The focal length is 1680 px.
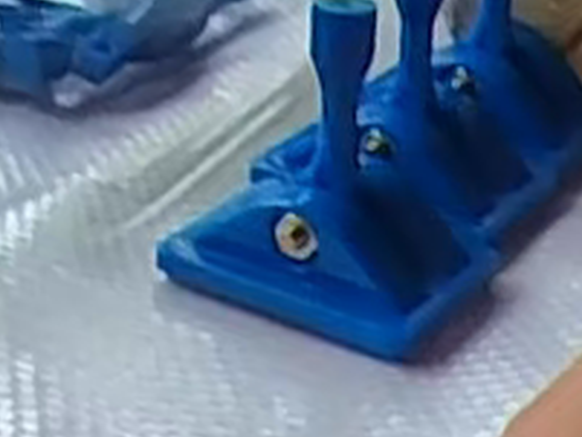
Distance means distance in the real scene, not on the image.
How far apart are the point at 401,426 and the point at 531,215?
7.0cm

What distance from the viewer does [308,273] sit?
249 mm

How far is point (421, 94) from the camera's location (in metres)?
0.28

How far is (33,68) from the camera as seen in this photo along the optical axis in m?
0.32

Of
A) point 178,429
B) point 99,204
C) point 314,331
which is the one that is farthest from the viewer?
point 99,204

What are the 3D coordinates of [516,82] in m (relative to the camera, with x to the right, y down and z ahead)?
(0.041, -0.025, 0.309)

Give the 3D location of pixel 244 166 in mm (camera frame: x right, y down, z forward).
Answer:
(-8, -9, 295)

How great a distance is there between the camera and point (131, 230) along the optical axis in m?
0.27

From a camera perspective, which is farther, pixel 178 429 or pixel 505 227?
pixel 505 227

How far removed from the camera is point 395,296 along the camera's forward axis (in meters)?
0.25

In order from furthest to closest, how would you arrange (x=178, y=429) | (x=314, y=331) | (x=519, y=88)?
(x=519, y=88) → (x=314, y=331) → (x=178, y=429)

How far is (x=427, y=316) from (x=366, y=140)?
0.04 meters

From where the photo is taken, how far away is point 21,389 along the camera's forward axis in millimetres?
226

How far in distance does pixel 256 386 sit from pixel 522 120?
0.314ft

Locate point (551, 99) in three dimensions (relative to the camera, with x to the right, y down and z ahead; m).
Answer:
(0.048, -0.022, 0.312)

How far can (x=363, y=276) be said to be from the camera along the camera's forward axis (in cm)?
24.9

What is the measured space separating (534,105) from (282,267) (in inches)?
3.13

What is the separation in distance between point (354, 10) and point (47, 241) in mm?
60

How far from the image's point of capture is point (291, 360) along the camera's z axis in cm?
24.1

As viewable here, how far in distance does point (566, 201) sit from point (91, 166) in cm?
8.3

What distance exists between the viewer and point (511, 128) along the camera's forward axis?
0.984 feet

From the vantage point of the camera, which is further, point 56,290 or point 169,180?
point 169,180

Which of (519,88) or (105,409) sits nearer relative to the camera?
(105,409)
